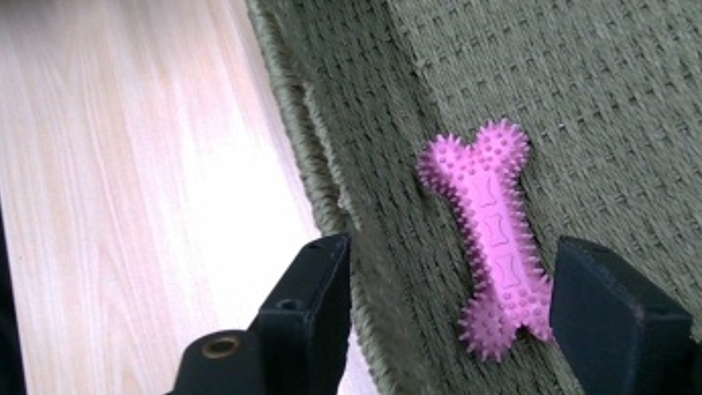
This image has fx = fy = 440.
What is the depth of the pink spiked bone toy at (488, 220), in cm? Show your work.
Real size ≈ 9.5 cm
Opposite edges: (470, 144), (516, 330)
Apparent size = √((516 - 470)² + (330 - 144)²) = 192 px
Depth = focal length · real size / apparent size = 440 · 9.5 / 192 = 21.8 cm
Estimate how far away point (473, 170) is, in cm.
22.3
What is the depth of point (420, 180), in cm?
25.6
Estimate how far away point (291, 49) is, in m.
0.171
